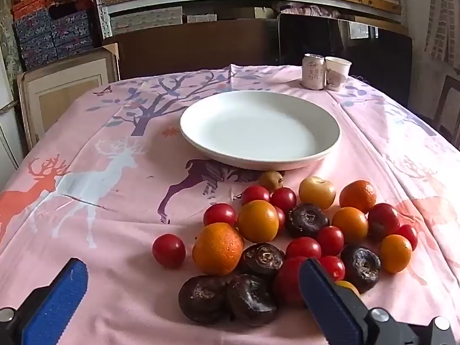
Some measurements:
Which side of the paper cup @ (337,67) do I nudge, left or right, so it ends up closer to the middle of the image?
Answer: Right
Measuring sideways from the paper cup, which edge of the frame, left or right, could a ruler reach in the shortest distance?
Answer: Right
